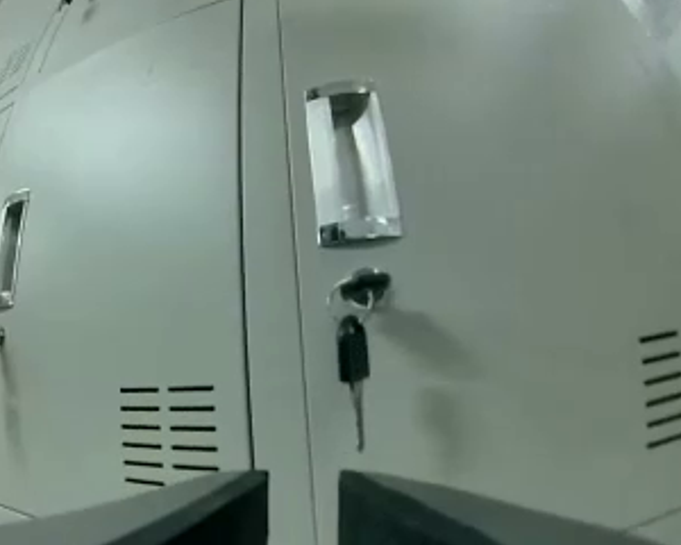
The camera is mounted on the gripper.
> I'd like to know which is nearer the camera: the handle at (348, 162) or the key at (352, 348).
the key
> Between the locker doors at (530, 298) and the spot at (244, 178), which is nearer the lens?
the locker doors at (530, 298)
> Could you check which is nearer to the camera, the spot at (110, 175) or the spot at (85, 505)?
the spot at (85, 505)
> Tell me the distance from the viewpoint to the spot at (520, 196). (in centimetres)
17.7 cm
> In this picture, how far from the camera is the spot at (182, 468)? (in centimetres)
15.9 cm
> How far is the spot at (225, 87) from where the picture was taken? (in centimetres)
22.2 cm
